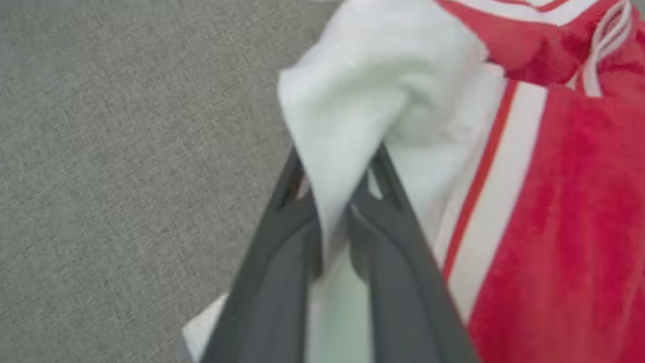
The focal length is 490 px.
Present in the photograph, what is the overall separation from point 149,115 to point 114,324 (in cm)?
8.4

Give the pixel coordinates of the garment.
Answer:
(593, 232)

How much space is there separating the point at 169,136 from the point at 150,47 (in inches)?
1.72

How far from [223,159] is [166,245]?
0.040 meters

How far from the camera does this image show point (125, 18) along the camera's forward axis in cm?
21.7

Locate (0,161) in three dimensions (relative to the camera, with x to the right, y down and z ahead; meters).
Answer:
(-0.139, -0.009, 0.209)

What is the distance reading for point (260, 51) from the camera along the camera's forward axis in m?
0.212

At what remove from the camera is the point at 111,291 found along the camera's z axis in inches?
7.73

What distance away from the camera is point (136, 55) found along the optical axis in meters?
0.213

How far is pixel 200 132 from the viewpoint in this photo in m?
0.205

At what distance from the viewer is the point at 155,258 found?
198 millimetres

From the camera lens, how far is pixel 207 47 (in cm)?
21.2

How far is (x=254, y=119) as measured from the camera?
0.205 meters

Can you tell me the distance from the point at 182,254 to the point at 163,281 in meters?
0.012

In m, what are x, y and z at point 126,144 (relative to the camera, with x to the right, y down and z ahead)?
(-0.083, -0.016, 0.206)
